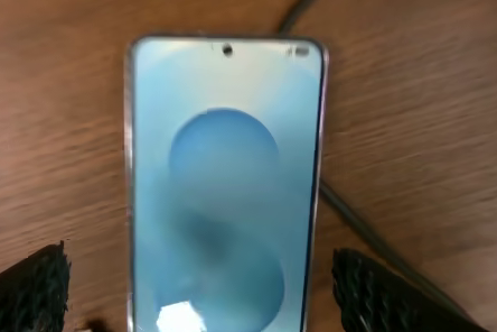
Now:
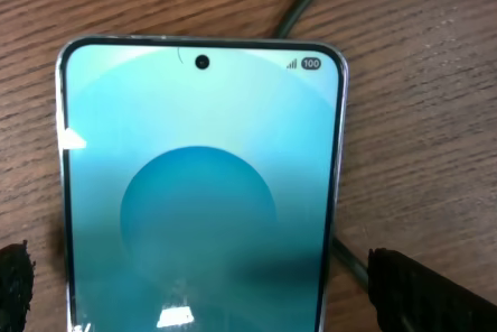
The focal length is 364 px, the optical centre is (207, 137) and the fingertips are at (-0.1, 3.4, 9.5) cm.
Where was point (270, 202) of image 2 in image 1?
[275, 149]
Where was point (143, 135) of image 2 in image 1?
[187, 99]
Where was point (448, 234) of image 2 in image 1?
[409, 183]
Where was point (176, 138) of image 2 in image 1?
[209, 101]
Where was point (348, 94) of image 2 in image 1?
[329, 74]
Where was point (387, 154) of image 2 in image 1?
[362, 119]
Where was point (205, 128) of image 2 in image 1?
[229, 95]
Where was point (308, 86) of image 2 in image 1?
[300, 68]
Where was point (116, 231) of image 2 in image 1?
[166, 170]
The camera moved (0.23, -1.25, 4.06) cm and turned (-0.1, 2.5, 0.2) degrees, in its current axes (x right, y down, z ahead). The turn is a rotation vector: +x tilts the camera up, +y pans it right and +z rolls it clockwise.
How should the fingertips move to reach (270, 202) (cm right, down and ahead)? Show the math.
Same point in image 1: (275, 149)
Lens distortion: small
Corrected for the turn = (275, 149) rotated by (0.1, -2.5, -0.2) degrees = (259, 148)
Parallax in y = 148 - 202 = -54 px
Pixels from centre = 148 - 137 = 11 px
Depth = (focal length × move down - pixels from centre × move ahead) / parallax = (364 × (-1.25) - 11 × 4.06) / (-54) = (-455 - 44.66) / (-54) = -499.66 / (-54) = 9.3 cm
Right of the camera = (x - centre x) × depth / focal length = (270 - 207) × 9.3 / 364 = 1.6 cm
Down from the camera = (y - centre y) × depth / focal length = (202 - 137) × 9.3 / 364 = 1.7 cm
From the fingertips = (right, down, depth) - fingertips = (1.6, 1.7, 9.3) - (-0.1, 3.4, 9.5) = (1.7, -1.7, -0.2) cm
Would closing now pinch that exact spot? maybe
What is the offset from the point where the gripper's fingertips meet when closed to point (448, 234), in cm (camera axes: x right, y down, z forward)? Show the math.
Same point in image 1: (409, 183)
Lens distortion: small
Corrected for the turn = (409, 183) rotated by (0.1, -2.5, -0.2) degrees = (389, 181)
Parallax in x = 389 - 448 = -59 px
Pixels from centre = 389 - 207 = 182 px
Depth = (focal length × move right - pixels from centre × move ahead) / parallax = (364 × 0.23 - 182 × 4.06) / (-59) = (83.72 - 738.92) / (-59) = -655.2 / (-59) = 11.1 cm
Right of the camera = (x - centre x) × depth / focal length = (448 - 207) × 11.1 / 364 = 7.3 cm
Down from the camera = (y - centre y) × depth / focal length = (234 - 137) × 11.1 / 364 = 3.0 cm
From the fingertips = (right, down, depth) - fingertips = (7.3, 3.0, 11.1) - (-0.1, 3.4, 9.5) = (7.4, -0.4, 1.6) cm
Would closing now pinch that exact spot? no
